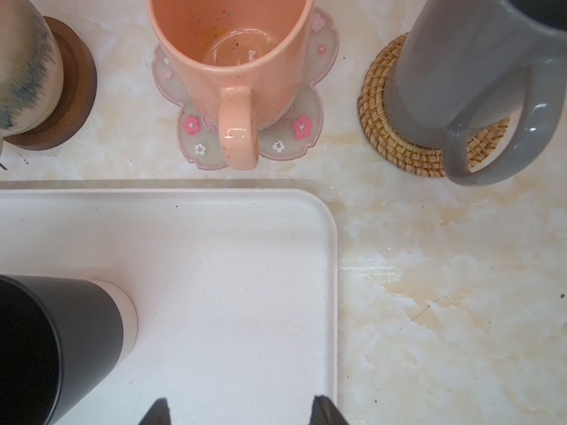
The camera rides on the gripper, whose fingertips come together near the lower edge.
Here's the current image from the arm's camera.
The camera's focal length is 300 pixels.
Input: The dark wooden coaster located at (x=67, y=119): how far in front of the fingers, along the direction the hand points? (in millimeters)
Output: About 213 mm, forward only.
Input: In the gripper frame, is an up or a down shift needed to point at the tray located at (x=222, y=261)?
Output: In the tool frame, the vertical direction toward the tray located at (x=222, y=261) is down.
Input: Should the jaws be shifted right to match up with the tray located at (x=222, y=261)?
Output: No.
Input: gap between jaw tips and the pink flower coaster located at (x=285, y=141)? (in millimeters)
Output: Something like 198 mm.
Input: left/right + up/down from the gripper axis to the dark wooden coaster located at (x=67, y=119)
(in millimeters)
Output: Move the gripper 143 mm left and 61 mm up.
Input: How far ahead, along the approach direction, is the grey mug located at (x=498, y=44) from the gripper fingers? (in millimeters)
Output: 85 mm more.
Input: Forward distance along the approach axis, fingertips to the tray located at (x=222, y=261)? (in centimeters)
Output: Approx. 14.7 cm.
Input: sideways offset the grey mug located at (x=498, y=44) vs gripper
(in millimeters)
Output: Looks like 110 mm right.
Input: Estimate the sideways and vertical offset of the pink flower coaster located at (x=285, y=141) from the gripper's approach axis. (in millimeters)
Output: Shift 40 mm right and 47 mm up.
